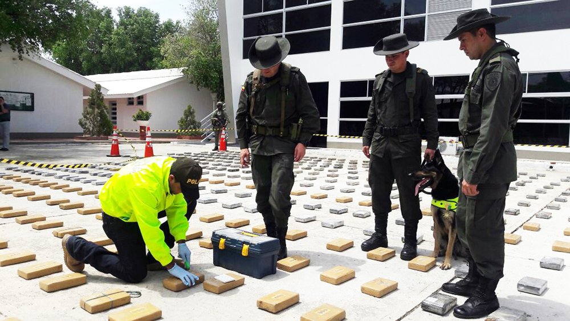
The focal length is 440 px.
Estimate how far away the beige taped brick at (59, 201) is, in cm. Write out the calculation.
Edges: (45, 203), (70, 201)
Real size ≈ 36.7 cm
Size in the image = √((70 − 45)² + (203 − 201)²) = 25 px
Depth = focal length × real size ÷ size in the image = 440 × 36.7 ÷ 25 = 645.9 cm
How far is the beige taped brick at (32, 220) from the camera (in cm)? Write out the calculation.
Edges: (15, 221), (45, 217)
Real size ≈ 37.6 cm
Size in the image = √((45 − 15)² + (221 − 217)²) = 30 px
Depth = focal length × real size ÷ size in the image = 440 × 37.6 ÷ 30 = 551.5 cm
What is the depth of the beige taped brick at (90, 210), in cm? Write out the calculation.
Edges: (76, 211), (101, 210)
Real size ≈ 34.2 cm
Size in the image = √((101 − 76)² + (211 − 210)²) = 25 px
Depth = focal length × real size ÷ size in the image = 440 × 34.2 ÷ 25 = 601.9 cm
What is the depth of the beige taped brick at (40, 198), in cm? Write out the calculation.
Edges: (27, 199), (50, 196)
Real size ≈ 37.1 cm
Size in the image = √((50 − 27)² + (199 − 196)²) = 23 px
Depth = focal length × real size ÷ size in the image = 440 × 37.1 ÷ 23 = 709.7 cm
